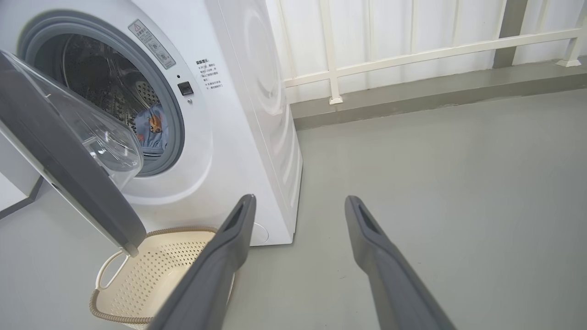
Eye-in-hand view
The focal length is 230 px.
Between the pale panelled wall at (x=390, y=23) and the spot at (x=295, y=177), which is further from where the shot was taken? The pale panelled wall at (x=390, y=23)
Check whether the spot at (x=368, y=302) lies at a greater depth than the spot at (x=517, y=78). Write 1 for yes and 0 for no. 0
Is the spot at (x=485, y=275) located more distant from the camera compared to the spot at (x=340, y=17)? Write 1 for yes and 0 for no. 0
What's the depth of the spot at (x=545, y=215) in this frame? About 49.6 cm
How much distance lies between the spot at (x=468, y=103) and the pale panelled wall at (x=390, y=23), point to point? About 51.4 cm
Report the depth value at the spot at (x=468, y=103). About 101.9 cm
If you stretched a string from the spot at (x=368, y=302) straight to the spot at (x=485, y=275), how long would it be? About 23.8 cm
